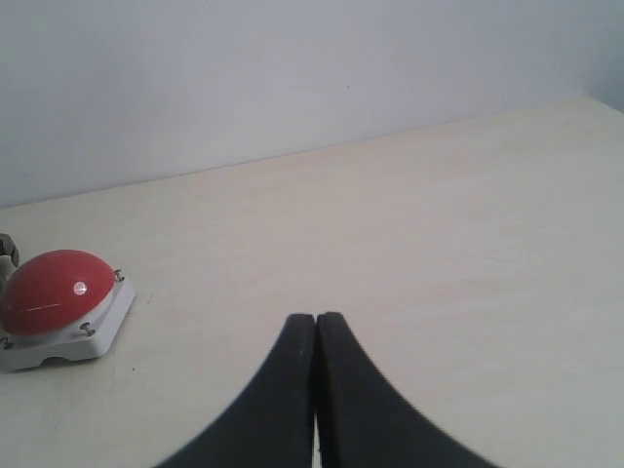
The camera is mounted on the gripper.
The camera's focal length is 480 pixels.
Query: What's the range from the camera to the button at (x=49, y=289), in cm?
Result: 38 centimeters
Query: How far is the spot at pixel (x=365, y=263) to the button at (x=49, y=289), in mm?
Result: 261 millimeters
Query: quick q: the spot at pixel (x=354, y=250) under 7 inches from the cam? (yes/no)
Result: No
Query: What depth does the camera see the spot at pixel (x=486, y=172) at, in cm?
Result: 55 centimeters
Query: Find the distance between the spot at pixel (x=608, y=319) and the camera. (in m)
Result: 0.34 meters
